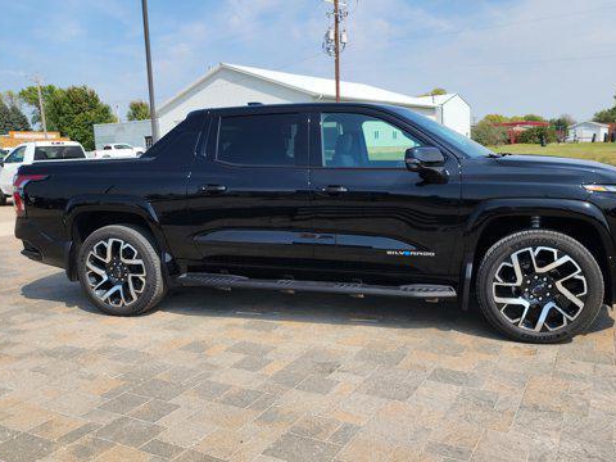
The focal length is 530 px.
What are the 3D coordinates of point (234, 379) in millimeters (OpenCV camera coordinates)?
(-459, 927, 3341)

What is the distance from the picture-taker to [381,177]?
3.83 meters

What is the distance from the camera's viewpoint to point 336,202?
154 inches

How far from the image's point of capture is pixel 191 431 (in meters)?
2.76

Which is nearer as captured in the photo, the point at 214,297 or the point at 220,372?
the point at 220,372

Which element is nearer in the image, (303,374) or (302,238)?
(303,374)

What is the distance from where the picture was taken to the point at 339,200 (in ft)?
12.8

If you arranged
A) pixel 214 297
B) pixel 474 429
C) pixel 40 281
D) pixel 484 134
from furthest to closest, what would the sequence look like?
pixel 484 134 → pixel 40 281 → pixel 214 297 → pixel 474 429

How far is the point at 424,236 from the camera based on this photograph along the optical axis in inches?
148

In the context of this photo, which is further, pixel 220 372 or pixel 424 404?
pixel 220 372

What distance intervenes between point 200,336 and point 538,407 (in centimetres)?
245

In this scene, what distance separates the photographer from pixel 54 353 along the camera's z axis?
12.9 ft

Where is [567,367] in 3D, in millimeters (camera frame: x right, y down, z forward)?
(1644, 865, 3271)

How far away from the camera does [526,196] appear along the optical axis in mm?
3518

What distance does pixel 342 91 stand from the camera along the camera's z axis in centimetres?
3905

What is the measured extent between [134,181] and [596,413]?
12.2ft

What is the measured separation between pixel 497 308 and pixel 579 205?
89 centimetres

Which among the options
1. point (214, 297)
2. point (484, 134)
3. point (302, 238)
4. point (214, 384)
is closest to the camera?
point (214, 384)

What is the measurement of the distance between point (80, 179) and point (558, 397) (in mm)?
4045

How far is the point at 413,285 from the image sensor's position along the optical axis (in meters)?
3.85

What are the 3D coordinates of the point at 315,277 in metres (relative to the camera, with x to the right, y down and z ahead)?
(0.06, 0.36, 4.10)

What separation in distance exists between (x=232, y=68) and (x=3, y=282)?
104 feet

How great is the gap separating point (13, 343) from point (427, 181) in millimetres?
3370
